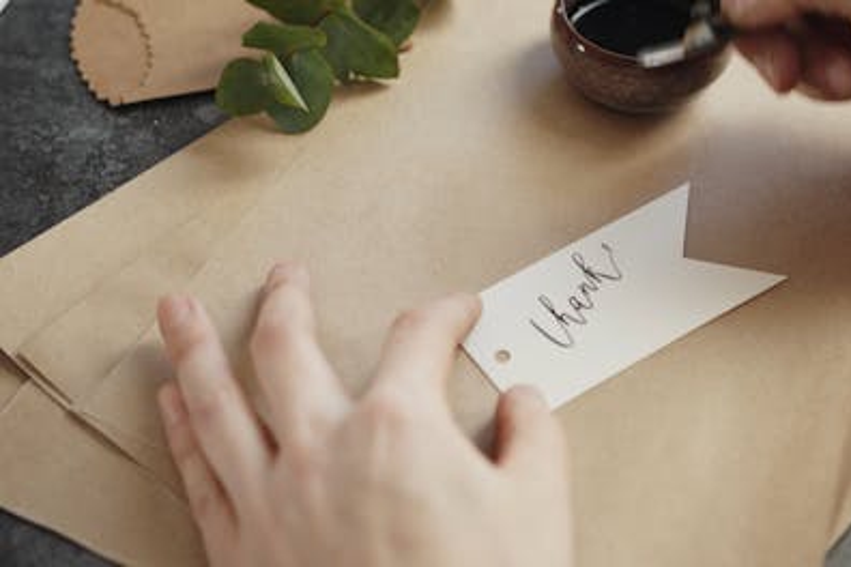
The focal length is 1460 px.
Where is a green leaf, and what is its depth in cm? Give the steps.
Position in the image: (308, 89)
Edges: (291, 132), (316, 50)
Size in pixels = sqrt((316 - 291)^2 + (132 - 50)^2) = 86 px
Real size ≈ 2.5 cm
Distance = focal length * real size / size in pixels = 1460 * 2.5 / 86 = 42.4 cm
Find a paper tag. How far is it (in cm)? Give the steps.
Position in the image: (604, 303)
Edges: (473, 359), (781, 275)
Size in pixels = sqrt((781 - 473)^2 + (359 - 275)^2) = 319 px
Real size ≈ 8.9 cm
Distance = focal length * real size / size in pixels = 1460 * 8.9 / 319 = 40.7 cm
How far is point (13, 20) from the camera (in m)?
0.46
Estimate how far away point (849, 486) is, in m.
0.39
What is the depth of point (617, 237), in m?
0.42
